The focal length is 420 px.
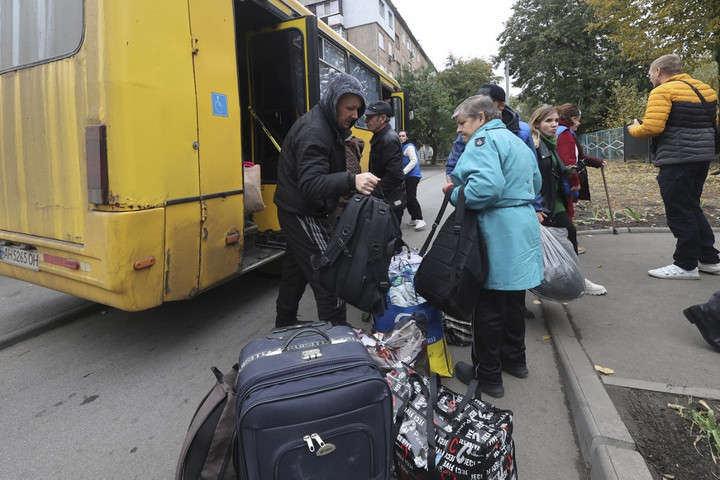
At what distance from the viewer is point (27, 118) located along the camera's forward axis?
2990 millimetres

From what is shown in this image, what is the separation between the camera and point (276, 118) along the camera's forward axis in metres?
5.13

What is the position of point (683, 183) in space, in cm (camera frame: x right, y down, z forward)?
(318, -55, 414)

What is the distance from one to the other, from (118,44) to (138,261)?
1.34m

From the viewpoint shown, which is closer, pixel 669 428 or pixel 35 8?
pixel 669 428

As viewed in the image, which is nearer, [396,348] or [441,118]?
[396,348]

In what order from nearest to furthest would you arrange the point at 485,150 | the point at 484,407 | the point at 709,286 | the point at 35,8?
the point at 484,407 → the point at 485,150 → the point at 35,8 → the point at 709,286

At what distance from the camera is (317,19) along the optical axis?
177 inches

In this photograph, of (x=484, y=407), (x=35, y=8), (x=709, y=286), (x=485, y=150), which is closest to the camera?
(x=484, y=407)

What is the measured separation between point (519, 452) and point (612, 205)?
8.34 meters

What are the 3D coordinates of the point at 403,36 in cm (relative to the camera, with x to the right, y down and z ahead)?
(441, -2064, 4278)

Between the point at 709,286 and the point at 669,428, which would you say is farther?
the point at 709,286

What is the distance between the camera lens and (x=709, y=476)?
1871mm

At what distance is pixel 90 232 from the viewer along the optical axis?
2.73 meters

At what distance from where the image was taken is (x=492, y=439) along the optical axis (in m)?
1.75

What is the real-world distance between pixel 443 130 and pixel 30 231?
30.9 meters

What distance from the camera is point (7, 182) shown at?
319cm

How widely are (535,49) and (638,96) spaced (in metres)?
7.76

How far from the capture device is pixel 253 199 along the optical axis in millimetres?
3996

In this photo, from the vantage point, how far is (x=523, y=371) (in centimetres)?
291

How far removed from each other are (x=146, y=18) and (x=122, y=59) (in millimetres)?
328

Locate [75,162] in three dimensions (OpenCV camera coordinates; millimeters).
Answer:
(-1871, -510, 2773)

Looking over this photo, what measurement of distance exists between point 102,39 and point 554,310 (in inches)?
163
